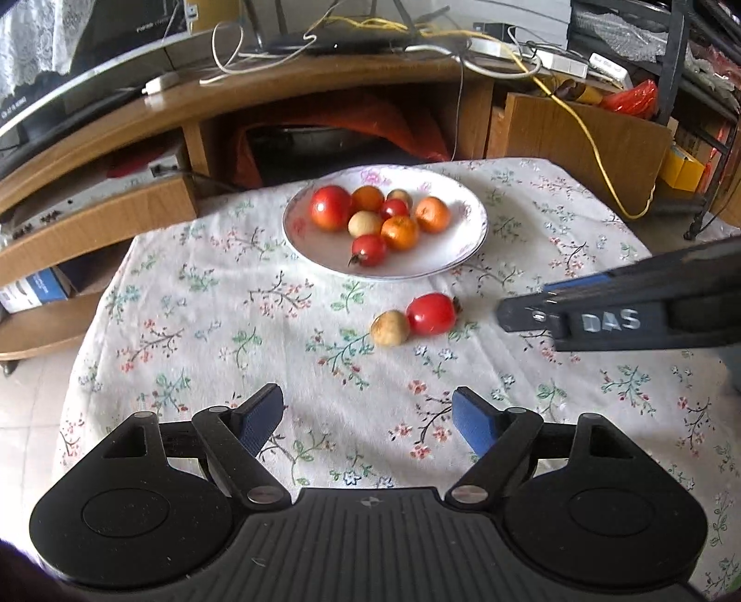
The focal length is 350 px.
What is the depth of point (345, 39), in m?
0.394
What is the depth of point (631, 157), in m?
0.457
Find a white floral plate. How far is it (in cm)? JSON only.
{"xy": [441, 251], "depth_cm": 30.0}
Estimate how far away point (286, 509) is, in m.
0.056
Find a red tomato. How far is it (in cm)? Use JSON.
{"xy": [330, 208], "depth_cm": 29.6}
